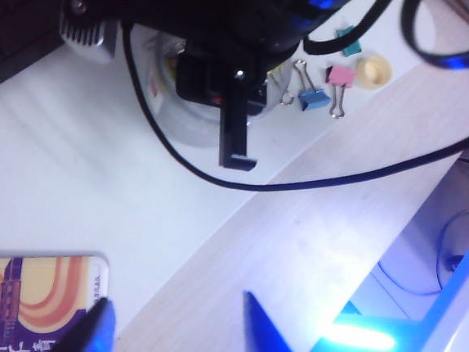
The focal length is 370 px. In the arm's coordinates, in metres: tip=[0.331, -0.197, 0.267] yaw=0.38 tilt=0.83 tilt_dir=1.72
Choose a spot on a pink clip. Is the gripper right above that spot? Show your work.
Pink clip: pixel (339, 75)
Going straight down, the gripper lands at: (137, 280)
Error right in the image: about 0.176 m
Error up in the image: about 0.189 m
Image right, in the arm's axes = (cos(yaw), sin(yaw)) = (cos(0.38), sin(0.38)) = (0.929, 0.371)
Image up, in the arm's axes = (-sin(yaw), cos(yaw)) = (-0.371, 0.929)
Move = error right * image right + error up * image up = 0.176 * (0.929, 0.371) + 0.189 * (-0.371, 0.929) = (0.093, 0.241) m
Goal = tip + move = (0.331, -0.197) + (0.093, 0.241) = (0.424, 0.044) m
Length of the move = sqrt(0.093^2 + 0.241^2) = 0.258 m
Lined up (within 0.02 m)? 0.258 >= 0.02, so no
